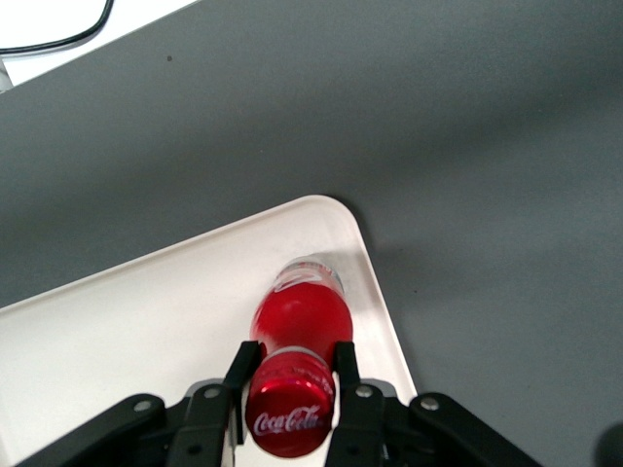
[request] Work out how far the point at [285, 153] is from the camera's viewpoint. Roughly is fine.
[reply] 12 in.
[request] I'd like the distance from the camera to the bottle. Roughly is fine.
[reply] 6 in.
